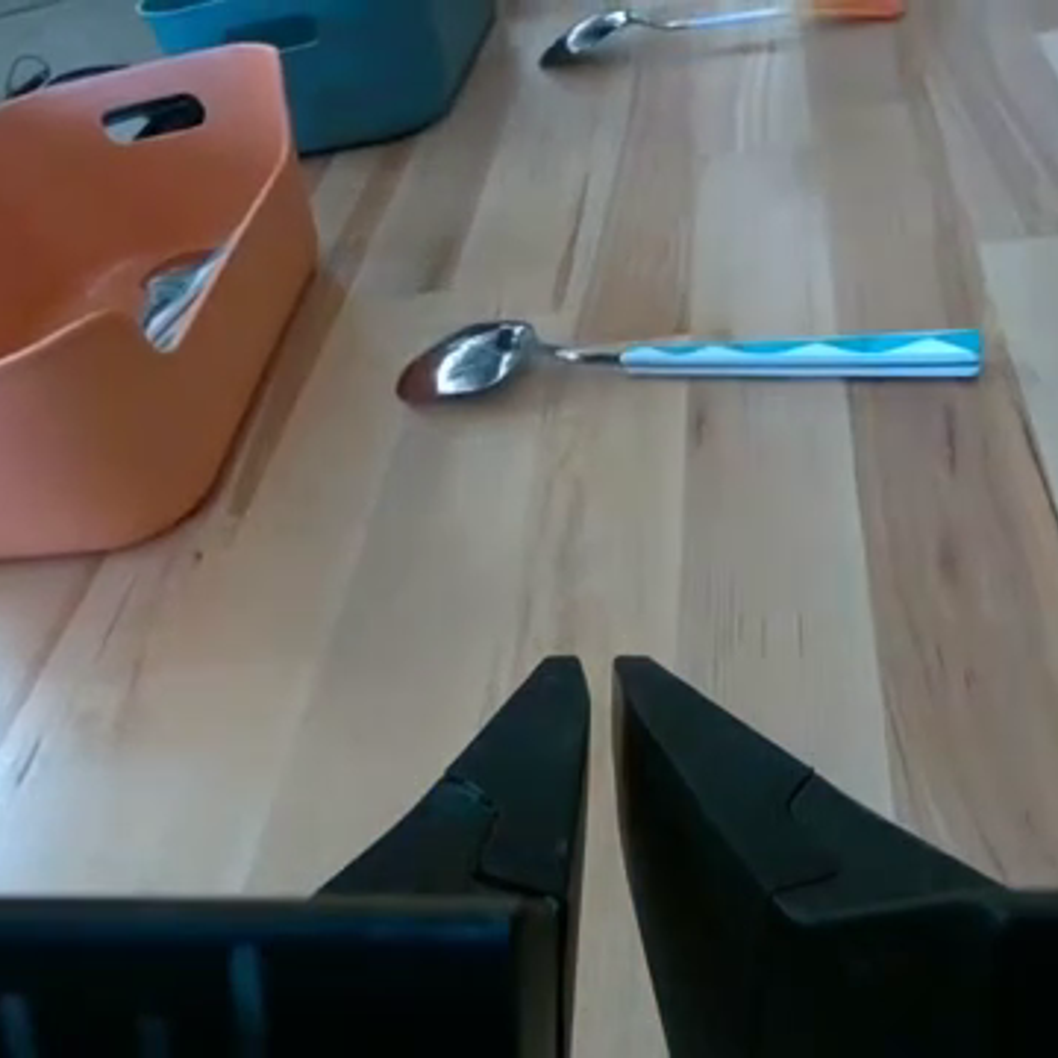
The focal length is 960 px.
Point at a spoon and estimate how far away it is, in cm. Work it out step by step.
Location: (471, 362)
Edge pixels: (408, 365), (980, 337)
Size in the image = sqrt((980 - 408)**2 + (365 - 337)**2) = 573 px
True size ~ 17.5 cm
Distance from the camera = focal length * true size / size in the image = 960 * 17.5 / 573 = 29.3 cm
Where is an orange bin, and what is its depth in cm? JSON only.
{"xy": [16, 263], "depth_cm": 39.2}
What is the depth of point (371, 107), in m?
0.446
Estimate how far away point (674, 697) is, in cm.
9.3
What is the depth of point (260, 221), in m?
0.329
